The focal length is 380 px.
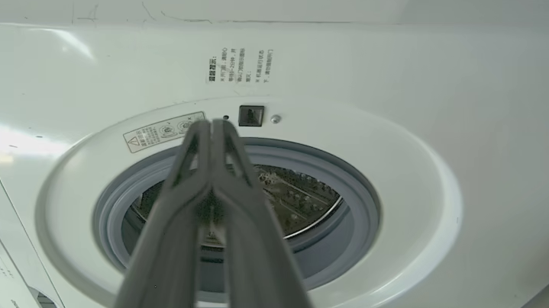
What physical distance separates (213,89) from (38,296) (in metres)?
0.455

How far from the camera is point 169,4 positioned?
0.856 ft

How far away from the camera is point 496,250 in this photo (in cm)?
51.6

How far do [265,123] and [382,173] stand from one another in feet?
0.479

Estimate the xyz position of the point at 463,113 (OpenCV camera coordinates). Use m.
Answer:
(0.155, -0.035, 0.340)

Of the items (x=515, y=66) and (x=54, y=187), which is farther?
(x=54, y=187)

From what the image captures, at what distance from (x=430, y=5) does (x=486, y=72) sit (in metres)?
0.068

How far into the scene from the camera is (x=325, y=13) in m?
0.272

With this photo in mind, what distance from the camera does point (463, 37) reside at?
0.942ft

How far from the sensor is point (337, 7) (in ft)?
0.918

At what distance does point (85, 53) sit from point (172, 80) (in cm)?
6.7

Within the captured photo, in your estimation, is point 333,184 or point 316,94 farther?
point 333,184

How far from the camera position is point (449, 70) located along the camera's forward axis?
0.306 metres

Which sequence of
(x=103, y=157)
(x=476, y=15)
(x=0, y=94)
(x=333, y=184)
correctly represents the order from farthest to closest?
(x=333, y=184) > (x=103, y=157) > (x=476, y=15) > (x=0, y=94)

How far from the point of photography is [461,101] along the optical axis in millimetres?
330

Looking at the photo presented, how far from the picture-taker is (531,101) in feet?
1.121

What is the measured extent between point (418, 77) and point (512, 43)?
0.069 metres

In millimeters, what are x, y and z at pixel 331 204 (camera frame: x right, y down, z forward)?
(82, 74, 592)

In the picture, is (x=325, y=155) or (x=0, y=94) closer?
(x=0, y=94)

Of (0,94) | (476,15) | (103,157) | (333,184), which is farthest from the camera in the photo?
(333,184)

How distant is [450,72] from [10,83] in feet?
1.122

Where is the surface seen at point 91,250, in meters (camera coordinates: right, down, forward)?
(-0.233, 0.125, 0.462)

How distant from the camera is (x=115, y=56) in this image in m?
0.253
